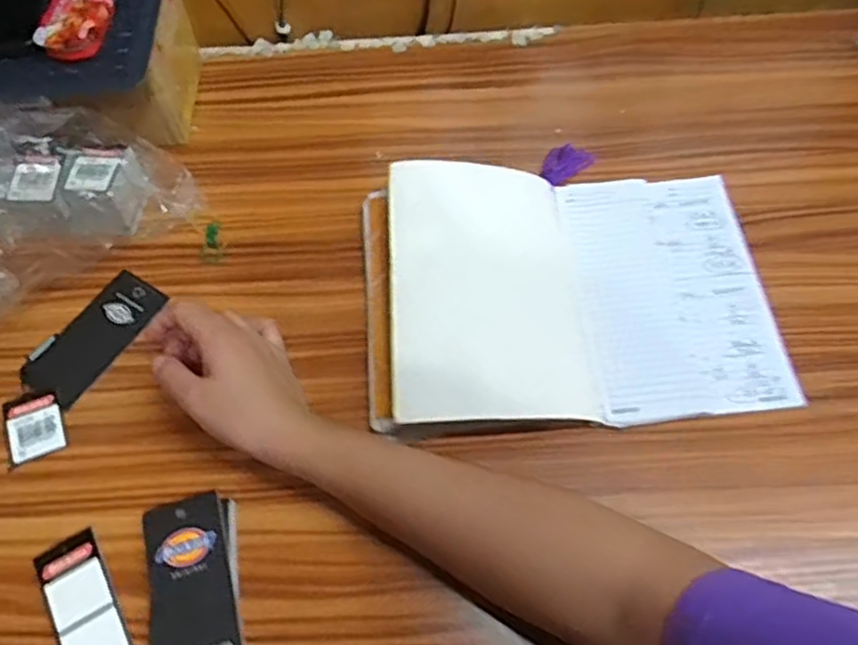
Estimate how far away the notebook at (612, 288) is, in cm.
49.6
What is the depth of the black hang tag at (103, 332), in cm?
52.4
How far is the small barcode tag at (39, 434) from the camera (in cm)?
48.5
